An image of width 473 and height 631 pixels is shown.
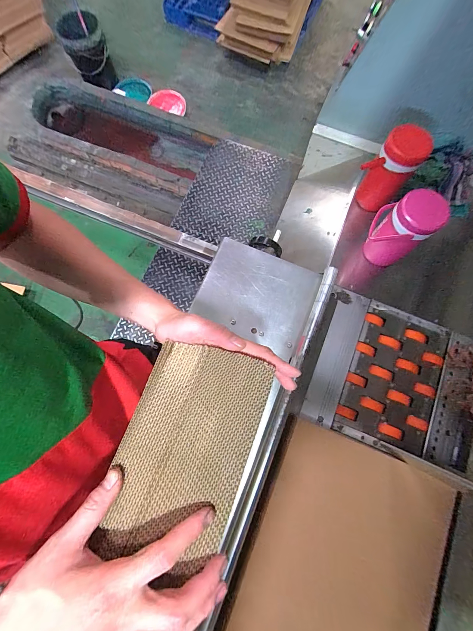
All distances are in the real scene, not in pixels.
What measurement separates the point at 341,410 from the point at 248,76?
261.8 cm

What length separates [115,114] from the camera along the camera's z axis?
226.0 cm

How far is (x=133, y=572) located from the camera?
0.221 m

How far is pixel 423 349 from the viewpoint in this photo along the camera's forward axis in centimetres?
84.2

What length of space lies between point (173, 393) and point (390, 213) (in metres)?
0.767

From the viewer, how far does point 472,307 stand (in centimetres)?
110.3

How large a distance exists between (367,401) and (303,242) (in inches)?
23.70

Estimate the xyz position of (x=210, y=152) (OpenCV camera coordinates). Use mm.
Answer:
(-167, -1060, 1801)

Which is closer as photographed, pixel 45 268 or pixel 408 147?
pixel 45 268

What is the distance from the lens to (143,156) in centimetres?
238.6

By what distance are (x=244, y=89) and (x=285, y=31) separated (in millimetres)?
598

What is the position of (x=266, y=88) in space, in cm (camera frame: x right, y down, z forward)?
(23.8, -180.2, 220.1)

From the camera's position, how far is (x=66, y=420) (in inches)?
10.94

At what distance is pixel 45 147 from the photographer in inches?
81.69

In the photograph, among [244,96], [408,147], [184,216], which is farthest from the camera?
[244,96]

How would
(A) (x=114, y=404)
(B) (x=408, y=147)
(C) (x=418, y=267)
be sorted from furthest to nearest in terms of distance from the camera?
(C) (x=418, y=267), (B) (x=408, y=147), (A) (x=114, y=404)

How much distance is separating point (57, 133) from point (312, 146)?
2073 mm

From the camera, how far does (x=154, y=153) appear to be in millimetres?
2339

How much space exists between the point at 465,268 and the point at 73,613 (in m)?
1.410

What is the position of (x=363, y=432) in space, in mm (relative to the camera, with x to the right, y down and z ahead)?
(361, 330, 785)

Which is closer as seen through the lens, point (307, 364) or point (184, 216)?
point (307, 364)

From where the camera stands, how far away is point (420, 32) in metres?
0.734

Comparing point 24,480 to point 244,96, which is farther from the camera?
point 244,96
